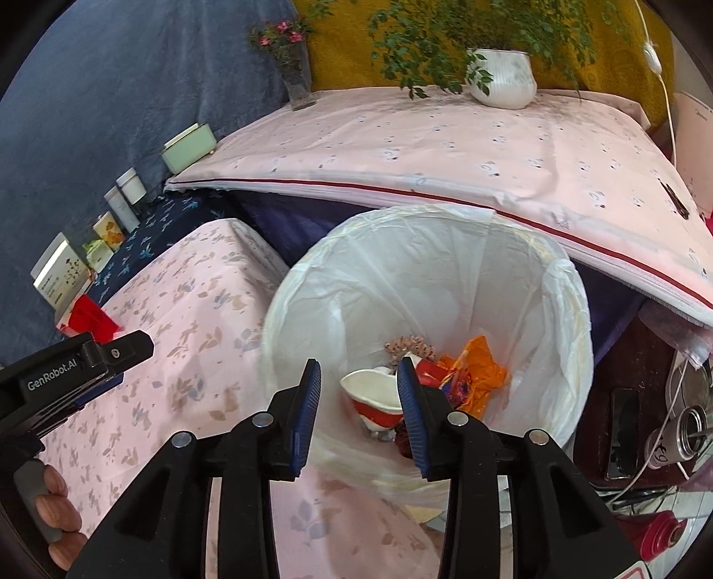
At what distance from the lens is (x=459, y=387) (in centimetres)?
29.3

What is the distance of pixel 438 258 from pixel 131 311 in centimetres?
45.2

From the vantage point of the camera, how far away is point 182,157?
0.680 meters

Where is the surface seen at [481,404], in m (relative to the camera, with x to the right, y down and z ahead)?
(0.148, 0.126, 0.292)

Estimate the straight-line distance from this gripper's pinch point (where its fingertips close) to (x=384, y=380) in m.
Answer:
0.176

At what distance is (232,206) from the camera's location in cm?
74.4

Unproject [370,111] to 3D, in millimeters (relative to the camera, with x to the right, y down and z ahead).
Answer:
(27, -428, 524)

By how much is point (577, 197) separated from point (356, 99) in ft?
2.495

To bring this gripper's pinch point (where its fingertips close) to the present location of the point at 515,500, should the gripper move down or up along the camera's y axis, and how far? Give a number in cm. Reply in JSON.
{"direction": "down", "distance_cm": 2.2}

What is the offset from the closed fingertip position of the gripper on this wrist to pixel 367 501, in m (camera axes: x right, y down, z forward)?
(0.005, 0.098, 0.020)

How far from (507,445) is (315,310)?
0.221 meters

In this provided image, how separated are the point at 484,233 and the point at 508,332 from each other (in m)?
0.112

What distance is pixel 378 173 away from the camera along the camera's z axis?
286 mm

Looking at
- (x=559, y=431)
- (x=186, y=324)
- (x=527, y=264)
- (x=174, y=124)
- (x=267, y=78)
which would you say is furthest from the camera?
(x=267, y=78)

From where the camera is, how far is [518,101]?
384 mm

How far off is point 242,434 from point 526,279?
24.4 cm

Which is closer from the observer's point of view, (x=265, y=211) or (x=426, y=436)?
(x=426, y=436)

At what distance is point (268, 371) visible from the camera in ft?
0.603

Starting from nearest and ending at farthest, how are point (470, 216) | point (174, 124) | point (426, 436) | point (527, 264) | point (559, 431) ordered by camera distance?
point (426, 436) → point (559, 431) → point (527, 264) → point (470, 216) → point (174, 124)

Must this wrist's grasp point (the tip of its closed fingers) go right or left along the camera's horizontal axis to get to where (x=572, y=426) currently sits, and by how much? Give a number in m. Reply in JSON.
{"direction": "right", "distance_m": 0.116}

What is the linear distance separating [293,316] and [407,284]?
0.495 ft

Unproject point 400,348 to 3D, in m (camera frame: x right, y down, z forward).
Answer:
(0.059, 0.068, 0.381)

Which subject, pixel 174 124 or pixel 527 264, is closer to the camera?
pixel 527 264

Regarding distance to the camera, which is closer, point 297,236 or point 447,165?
point 447,165

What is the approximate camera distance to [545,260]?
184 millimetres

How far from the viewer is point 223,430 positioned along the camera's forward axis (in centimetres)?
17.7

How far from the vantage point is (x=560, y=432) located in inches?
4.10
